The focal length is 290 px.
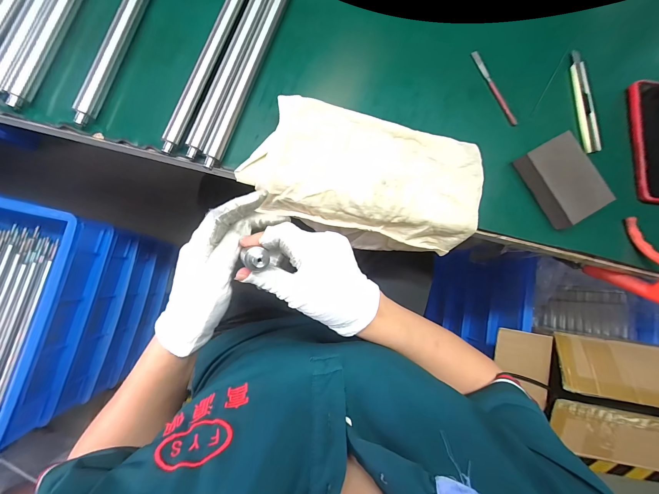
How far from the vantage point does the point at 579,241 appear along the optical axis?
0.335m

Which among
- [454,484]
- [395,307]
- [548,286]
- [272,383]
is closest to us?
[454,484]

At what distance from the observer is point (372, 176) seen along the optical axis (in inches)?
12.66

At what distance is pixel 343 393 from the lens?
217 millimetres

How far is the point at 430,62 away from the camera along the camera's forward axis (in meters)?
0.350

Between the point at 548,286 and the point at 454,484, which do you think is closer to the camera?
the point at 454,484

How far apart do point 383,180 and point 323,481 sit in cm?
26.8

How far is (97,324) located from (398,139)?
755mm

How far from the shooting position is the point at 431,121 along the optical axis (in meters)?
0.346

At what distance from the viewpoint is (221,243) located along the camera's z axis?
242 mm

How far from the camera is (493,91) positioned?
14.01 inches

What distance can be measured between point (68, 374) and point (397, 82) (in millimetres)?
783

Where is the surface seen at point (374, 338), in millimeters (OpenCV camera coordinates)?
(43, 86, 273)

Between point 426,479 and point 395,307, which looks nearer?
point 426,479

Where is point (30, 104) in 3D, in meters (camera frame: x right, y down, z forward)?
(-0.304, -0.145, 0.295)

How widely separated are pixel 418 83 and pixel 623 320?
646mm

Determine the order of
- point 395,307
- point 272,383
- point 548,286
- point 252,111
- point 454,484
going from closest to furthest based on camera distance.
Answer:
point 454,484 → point 272,383 → point 395,307 → point 252,111 → point 548,286

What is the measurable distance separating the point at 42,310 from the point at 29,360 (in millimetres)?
83

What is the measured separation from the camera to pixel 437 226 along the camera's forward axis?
1.083 feet

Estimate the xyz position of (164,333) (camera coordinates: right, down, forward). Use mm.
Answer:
(-143, 75, 250)

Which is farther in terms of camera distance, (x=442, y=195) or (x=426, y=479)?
(x=442, y=195)

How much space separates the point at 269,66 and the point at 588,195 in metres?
0.385

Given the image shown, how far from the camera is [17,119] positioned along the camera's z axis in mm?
295
